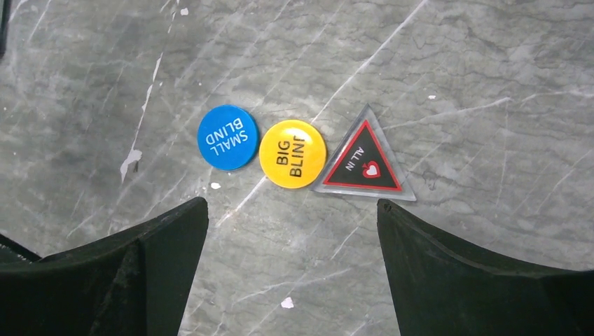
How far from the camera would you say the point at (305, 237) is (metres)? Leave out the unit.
0.226
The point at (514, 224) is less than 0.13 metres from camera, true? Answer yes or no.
no
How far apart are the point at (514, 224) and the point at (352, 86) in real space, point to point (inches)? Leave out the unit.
5.5
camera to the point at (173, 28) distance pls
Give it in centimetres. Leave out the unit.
24.6
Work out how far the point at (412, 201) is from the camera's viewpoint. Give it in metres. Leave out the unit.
0.208
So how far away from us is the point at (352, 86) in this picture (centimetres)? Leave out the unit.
21.5
